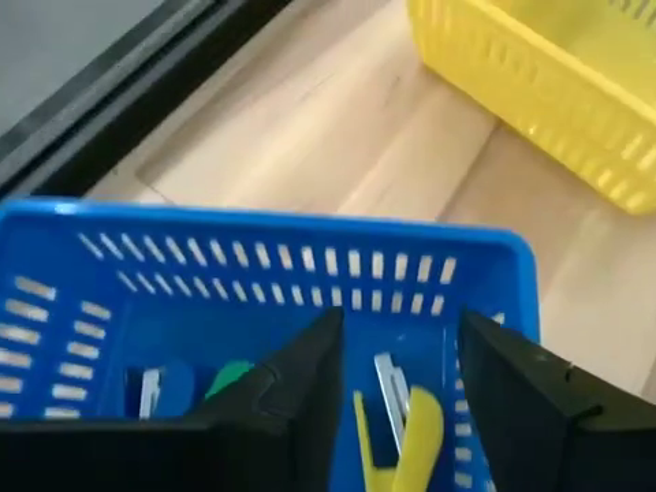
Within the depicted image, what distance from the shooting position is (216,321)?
0.606 feet

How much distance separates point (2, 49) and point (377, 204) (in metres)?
0.270

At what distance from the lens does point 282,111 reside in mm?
237

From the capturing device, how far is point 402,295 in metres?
0.159

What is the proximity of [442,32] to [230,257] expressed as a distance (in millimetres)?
135

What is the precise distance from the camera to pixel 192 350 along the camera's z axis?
18.1 centimetres

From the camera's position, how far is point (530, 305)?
0.114m

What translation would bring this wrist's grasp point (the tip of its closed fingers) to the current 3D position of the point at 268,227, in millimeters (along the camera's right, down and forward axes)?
(-36, -26, 23)

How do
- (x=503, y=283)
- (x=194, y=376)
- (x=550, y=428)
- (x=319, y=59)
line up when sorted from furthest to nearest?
(x=319, y=59)
(x=194, y=376)
(x=503, y=283)
(x=550, y=428)

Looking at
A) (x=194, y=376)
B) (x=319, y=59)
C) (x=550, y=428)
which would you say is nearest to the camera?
(x=550, y=428)

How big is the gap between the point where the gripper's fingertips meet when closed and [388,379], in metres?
0.061

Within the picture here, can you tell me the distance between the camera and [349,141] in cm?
22.2

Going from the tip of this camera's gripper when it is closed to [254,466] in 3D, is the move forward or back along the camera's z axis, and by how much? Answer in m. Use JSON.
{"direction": "back", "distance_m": 0.061}

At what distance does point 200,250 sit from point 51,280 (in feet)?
0.182

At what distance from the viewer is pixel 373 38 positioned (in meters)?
0.250

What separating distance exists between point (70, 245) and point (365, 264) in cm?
10.2

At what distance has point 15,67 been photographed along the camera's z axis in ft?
0.946

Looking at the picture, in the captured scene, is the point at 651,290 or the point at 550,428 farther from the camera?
the point at 651,290

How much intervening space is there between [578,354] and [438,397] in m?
0.058

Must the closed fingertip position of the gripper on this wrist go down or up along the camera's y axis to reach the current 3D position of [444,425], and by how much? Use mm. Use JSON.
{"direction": "down", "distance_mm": 45}

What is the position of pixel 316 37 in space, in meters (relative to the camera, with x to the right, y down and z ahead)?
(-0.006, -0.120, 0.258)

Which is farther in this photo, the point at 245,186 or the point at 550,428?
the point at 245,186

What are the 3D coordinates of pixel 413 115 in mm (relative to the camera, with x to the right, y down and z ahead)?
(44, -66, 223)

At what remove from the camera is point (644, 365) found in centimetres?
15.7

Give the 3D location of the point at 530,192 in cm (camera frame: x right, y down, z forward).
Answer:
(9.2, -2.5, 19.5)

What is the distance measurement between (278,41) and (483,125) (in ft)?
0.426

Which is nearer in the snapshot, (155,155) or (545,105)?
(545,105)
